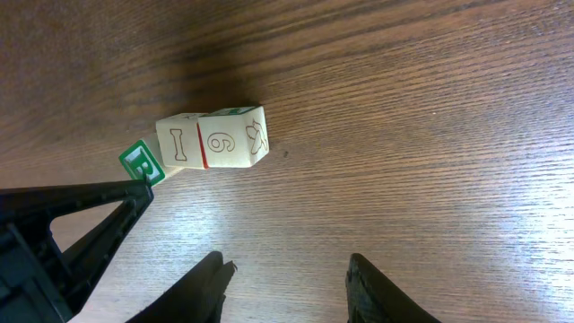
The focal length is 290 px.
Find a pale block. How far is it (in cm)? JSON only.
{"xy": [231, 126], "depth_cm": 15.9}
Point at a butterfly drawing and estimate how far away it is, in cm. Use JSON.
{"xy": [256, 134], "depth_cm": 16.8}
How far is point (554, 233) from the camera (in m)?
0.15
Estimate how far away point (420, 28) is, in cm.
14.0
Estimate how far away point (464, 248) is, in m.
0.17
